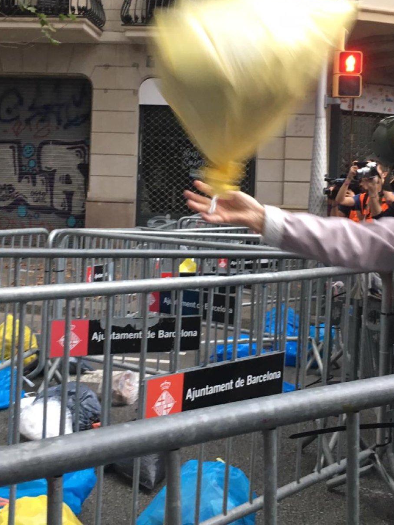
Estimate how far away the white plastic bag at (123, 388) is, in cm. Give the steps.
Edge pixels: (125, 370), (125, 406)
Actual size: about 21.8 cm
Size in the image = 406 - 370 = 36 px
Focal length: about 620 px
Distance from the camera = focal length * actual size / size in the image = 620 * 21.8 / 36 = 375.4 cm
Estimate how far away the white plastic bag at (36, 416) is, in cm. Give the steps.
Edge pixels: (19, 420), (72, 420)
Actual size: about 27.8 cm
Size in the image = 72 - 19 = 53 px
Distance from the camera = focal length * actual size / size in the image = 620 * 27.8 / 53 = 325.2 cm
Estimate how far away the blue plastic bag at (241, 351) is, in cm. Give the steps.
Edge pixels: (209, 356), (256, 347)
Actual size: about 25.6 cm
Size in the image = sqrt((256 - 209)^2 + (356 - 347)^2) = 48 px
Distance from the camera = focal length * actual size / size in the image = 620 * 25.6 / 48 = 330.7 cm
